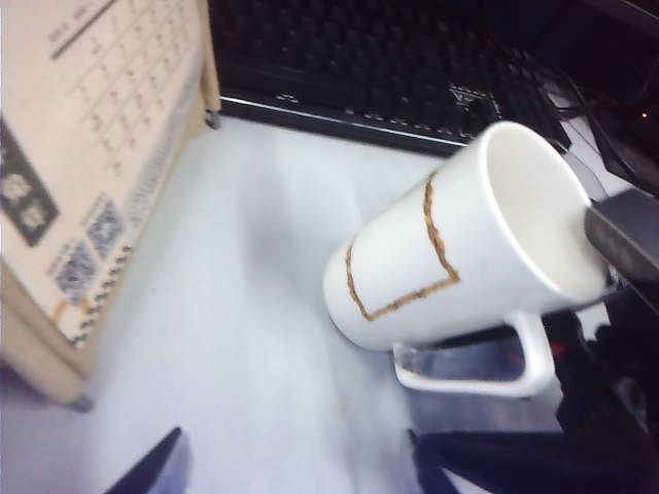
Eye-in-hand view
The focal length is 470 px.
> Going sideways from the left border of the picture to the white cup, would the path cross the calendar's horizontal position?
yes
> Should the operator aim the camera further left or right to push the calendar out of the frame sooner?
right
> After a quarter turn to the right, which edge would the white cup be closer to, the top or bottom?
bottom
